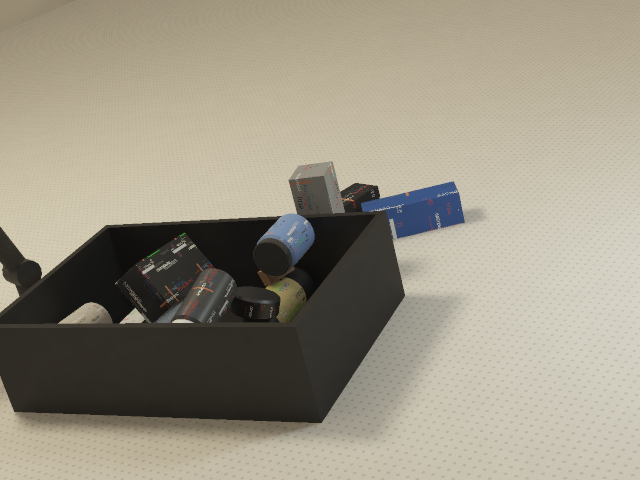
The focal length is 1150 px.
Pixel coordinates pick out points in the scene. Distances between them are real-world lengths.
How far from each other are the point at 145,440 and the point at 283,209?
2.929ft

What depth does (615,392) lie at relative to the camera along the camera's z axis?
1.654 m

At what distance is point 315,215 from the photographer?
6.801 ft

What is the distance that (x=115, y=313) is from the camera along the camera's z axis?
227.7cm

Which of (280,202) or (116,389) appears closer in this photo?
(116,389)

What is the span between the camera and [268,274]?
1.997 m

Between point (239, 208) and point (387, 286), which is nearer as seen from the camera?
point (387, 286)

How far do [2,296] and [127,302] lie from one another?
0.375 meters

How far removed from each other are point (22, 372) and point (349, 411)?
0.588 metres

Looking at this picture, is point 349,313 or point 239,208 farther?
point 239,208

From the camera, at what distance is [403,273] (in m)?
2.169

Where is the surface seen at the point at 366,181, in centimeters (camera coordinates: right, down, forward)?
(10.7, -13.4, 265.4)

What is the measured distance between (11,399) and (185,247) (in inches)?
15.79

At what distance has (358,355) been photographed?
1.891 m

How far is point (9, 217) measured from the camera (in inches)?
118.72

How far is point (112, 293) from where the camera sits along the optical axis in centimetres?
227.1

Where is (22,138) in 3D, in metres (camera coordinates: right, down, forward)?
(-0.959, -0.327, 3.722)
